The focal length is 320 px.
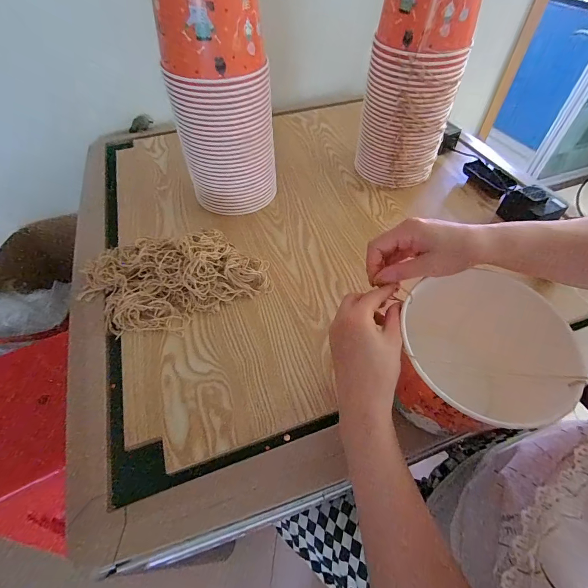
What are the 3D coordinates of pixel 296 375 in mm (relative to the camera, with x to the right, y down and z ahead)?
(3, 107, 421)

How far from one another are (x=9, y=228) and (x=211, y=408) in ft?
3.477

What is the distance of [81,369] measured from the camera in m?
0.470

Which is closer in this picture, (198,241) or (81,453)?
(81,453)

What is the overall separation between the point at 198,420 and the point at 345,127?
0.787m

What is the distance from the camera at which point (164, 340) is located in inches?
17.66

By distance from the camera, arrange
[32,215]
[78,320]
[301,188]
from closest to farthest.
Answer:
[78,320] < [301,188] < [32,215]

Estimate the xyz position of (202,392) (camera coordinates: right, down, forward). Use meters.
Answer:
(-0.115, 0.125, 0.407)

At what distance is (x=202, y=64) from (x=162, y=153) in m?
0.382

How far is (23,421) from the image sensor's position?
58.1 cm

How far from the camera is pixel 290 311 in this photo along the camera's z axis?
0.485 meters

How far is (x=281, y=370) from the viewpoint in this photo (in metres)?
0.427

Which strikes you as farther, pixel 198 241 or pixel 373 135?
pixel 373 135

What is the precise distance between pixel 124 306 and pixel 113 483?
0.224 m

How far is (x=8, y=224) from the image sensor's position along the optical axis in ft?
3.324

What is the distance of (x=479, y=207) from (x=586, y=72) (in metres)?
1.927

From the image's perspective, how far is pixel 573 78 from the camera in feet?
6.245

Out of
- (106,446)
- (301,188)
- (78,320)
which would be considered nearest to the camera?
(106,446)

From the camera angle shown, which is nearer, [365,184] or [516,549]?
[516,549]

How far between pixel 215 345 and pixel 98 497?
0.204 metres

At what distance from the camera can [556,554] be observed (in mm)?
203

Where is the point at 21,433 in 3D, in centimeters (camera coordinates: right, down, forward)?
(-47.9, 24.7, 56.9)

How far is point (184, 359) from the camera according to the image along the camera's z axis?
432 mm
